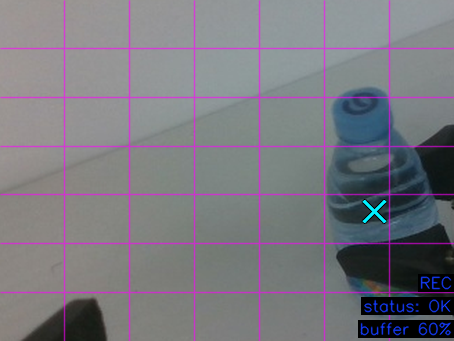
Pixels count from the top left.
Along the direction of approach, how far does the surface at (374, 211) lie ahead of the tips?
Roughly 21.7 cm
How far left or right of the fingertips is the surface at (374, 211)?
Right by 4.7 cm
